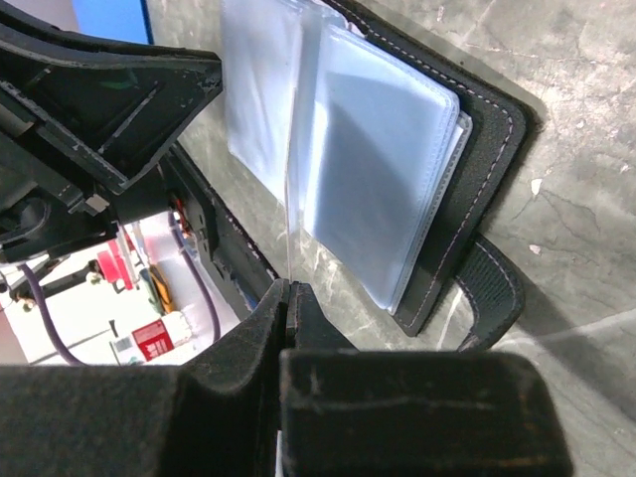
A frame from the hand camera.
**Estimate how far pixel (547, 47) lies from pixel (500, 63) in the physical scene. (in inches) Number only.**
0.5

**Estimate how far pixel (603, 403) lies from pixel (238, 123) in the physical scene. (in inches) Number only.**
7.5

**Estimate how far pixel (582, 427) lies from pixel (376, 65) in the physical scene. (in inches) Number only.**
4.8

